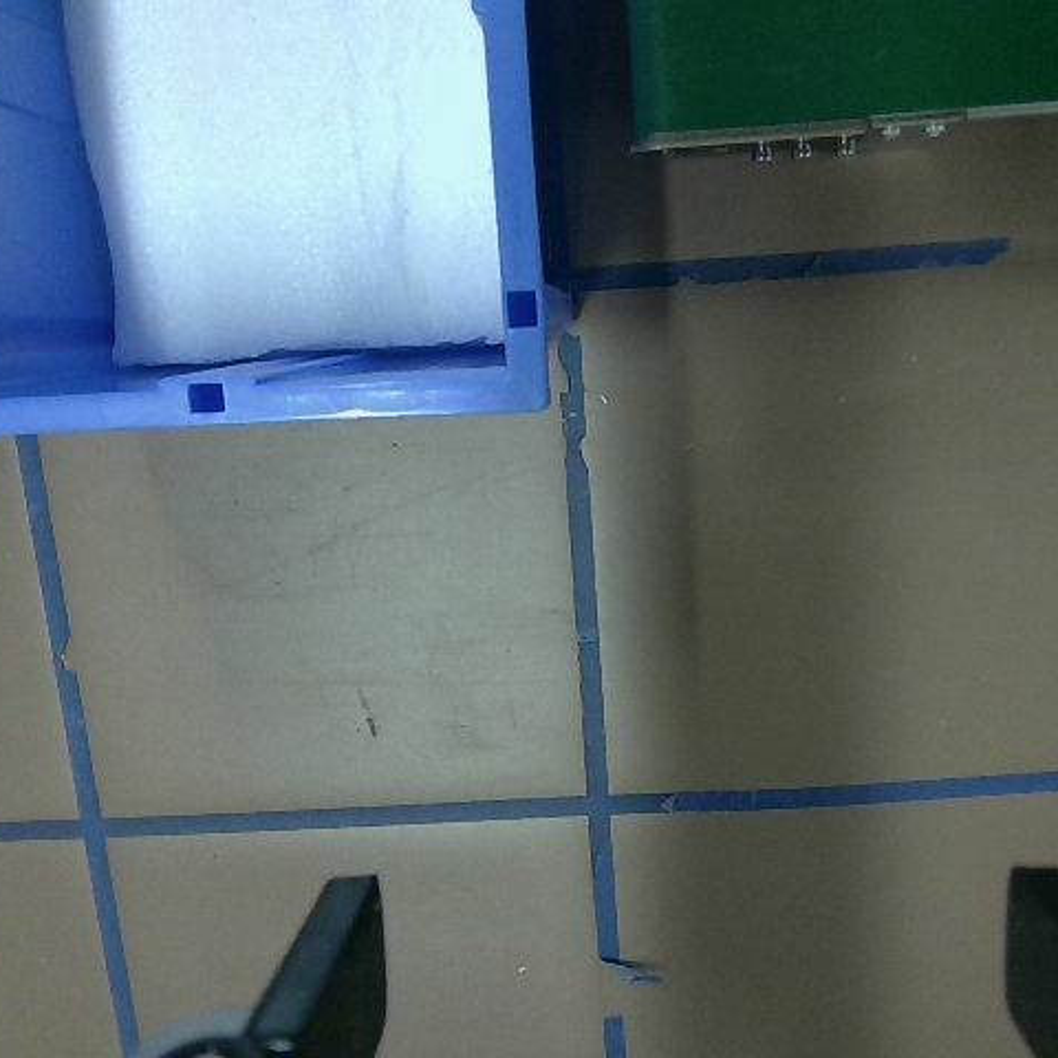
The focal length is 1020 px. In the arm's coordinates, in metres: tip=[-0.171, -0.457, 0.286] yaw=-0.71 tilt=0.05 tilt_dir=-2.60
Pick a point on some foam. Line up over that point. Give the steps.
Foam: at (289, 153)
Spot straight below the gripper: (650, 554)
Offset right in the picture ≈ -0.136 m
Offset up in the picture ≈ 0.166 m
Picture right, in the arm's axes = (cos(yaw), sin(yaw)) = (cos(-0.71), sin(-0.71)) = (0.758, -0.652)
Picture up, in the arm's axes = (-sin(yaw), cos(yaw)) = (0.652, 0.758)
Move = offset right × picture right + offset up × picture up = -0.136 × (0.758, -0.652) + 0.166 × (0.652, 0.758) = (0.005, 0.215) m
Target = tip + move = (-0.171, -0.457) + (0.005, 0.215) = (-0.166, -0.242) m
Distance to move = √(0.005² + 0.215²) = 0.215 m
Lined up before the move (within 0.02 m)? 0.215 ≥ 0.02, so no
